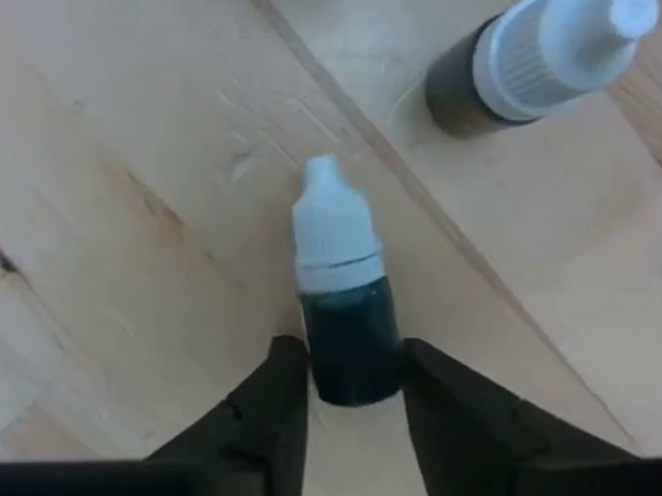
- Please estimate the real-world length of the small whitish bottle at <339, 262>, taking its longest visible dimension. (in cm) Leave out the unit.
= 5.1
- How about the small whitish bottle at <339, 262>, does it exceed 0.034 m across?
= no
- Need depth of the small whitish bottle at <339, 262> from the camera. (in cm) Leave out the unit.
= 9.4
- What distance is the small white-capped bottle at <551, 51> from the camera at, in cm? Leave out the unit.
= 6.3
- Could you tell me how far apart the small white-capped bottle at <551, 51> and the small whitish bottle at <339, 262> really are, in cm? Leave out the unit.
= 4.8
